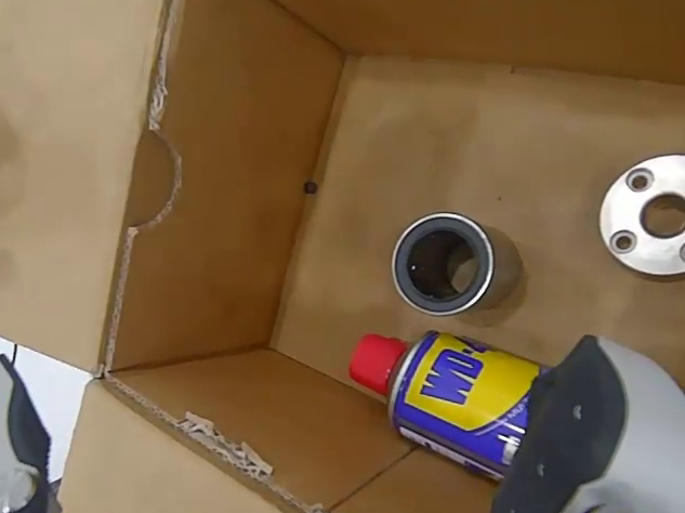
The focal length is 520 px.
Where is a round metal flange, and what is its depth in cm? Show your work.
Location: (667, 214)
Edge pixels: (669, 155), (669, 275)
Size in the image = 275 - 155 = 120 px
Actual size ≈ 5.7 cm
Distance from the camera = focal length · actual size / size in the image = 520 · 5.7 / 120 = 24.7 cm
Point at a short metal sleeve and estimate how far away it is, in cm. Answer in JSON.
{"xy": [451, 264], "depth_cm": 29.3}
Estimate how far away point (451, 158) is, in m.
0.320
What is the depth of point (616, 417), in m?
0.077
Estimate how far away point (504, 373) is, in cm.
26.1
